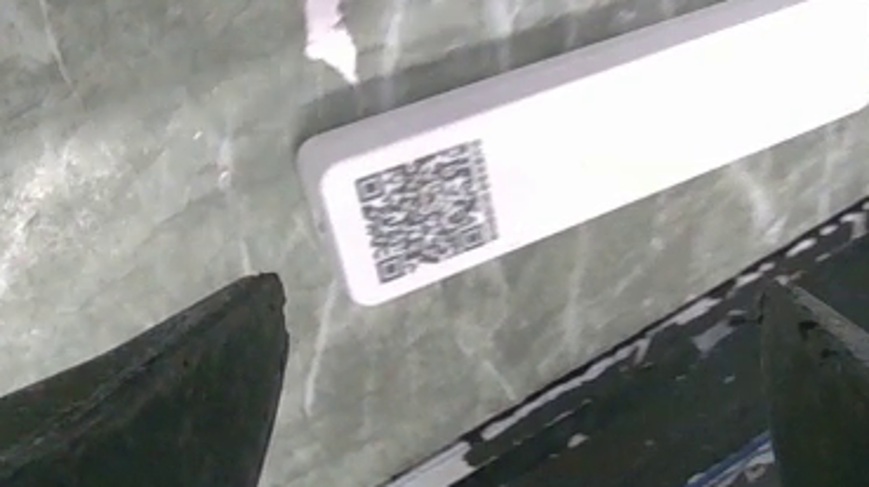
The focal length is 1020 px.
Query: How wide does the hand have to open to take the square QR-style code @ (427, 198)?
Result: 2.8 cm.
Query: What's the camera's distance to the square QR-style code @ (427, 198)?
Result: 21.8 cm.
